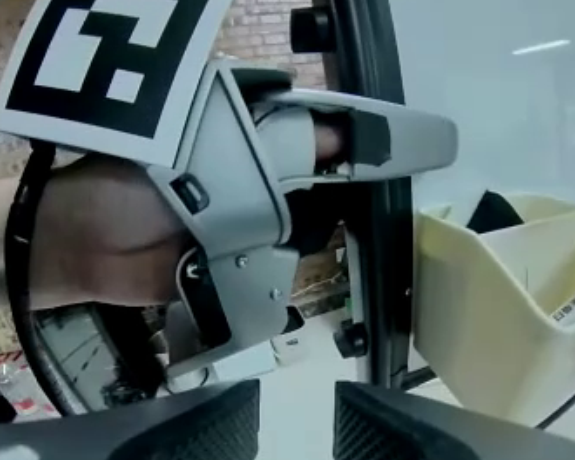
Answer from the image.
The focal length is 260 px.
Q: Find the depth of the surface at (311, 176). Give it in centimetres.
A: About 11 cm.
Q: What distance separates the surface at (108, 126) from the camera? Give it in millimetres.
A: About 83 mm.
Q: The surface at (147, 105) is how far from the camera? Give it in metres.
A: About 0.09 m.
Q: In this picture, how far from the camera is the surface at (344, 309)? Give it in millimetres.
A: About 1494 mm.
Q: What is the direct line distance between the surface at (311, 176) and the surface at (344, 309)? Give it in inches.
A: About 59 in.
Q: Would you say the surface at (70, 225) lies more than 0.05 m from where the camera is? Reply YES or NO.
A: YES.
